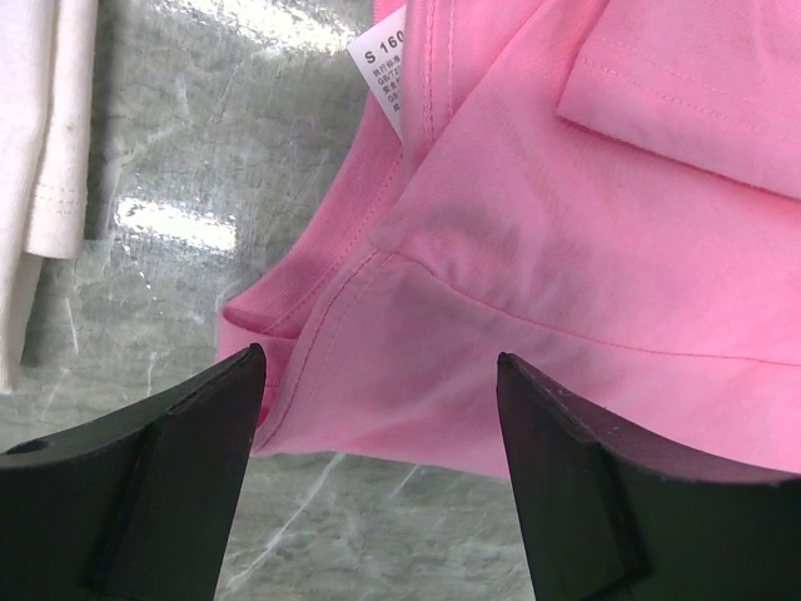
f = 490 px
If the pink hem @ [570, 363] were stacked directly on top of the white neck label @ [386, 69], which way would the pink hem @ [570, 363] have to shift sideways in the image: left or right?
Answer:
Left
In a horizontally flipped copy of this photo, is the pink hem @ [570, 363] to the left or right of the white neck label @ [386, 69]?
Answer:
Left
